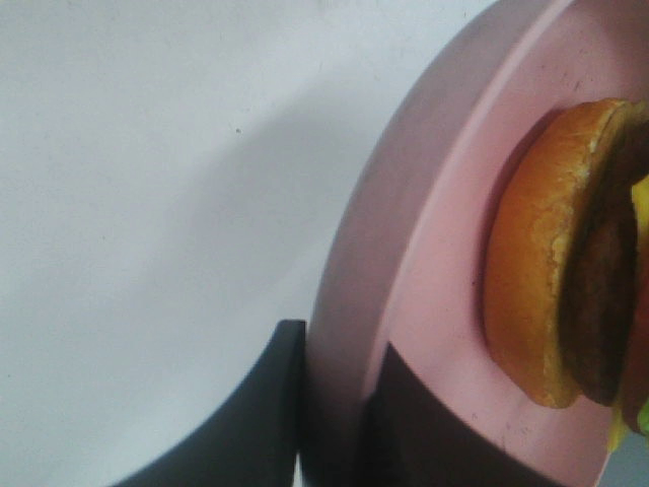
spatial distance the burger at (548,264) to the spot at pixel (382,466) (mm):
85
camera-nearest of the spot at pixel (589,458) and the burger at (548,264):
burger at (548,264)
point-to-point distance the spot at pixel (155,457)–the spot at pixel (138,377) (mm):
48
range to the spot at pixel (382,466) (mm):
69
nearest to cam (the spot at pixel (428,353)|the spot at pixel (138,377)):
spot at pixel (428,353)
the spot at pixel (218,418) depth from viewpoint (mm):
76
the spot at pixel (164,111) observed depth (mm):
247
